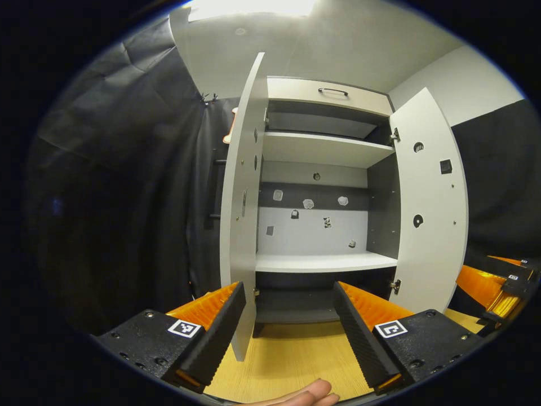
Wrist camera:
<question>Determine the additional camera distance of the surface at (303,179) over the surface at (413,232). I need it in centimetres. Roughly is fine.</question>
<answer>about 36cm</answer>
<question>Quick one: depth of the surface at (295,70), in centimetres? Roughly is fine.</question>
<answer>about 136cm</answer>
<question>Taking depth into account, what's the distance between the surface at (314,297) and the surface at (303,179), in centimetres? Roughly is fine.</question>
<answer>about 56cm</answer>
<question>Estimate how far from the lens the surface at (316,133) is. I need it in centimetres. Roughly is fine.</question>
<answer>about 76cm</answer>
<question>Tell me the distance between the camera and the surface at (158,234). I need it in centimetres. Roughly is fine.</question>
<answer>about 67cm</answer>
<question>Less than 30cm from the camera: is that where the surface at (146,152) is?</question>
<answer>nope</answer>
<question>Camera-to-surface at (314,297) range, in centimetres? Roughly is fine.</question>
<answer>about 62cm</answer>
